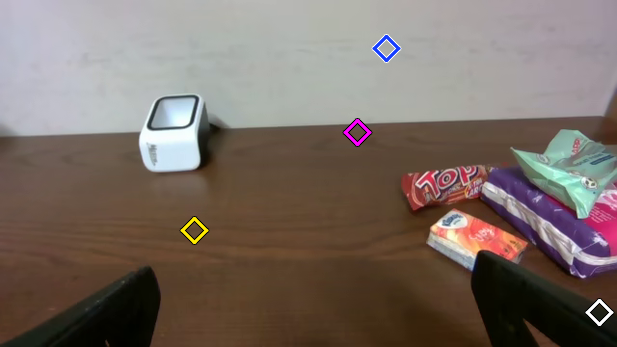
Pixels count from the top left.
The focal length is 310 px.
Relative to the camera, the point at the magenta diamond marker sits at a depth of 23.1 inches.
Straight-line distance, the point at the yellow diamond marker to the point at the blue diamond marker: 16.6 inches.
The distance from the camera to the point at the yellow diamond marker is 14.4 inches.
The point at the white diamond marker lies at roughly 2.4 inches from the camera.
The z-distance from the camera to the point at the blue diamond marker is 20.9 inches.
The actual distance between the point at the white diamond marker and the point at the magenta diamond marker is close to 21.2 inches.
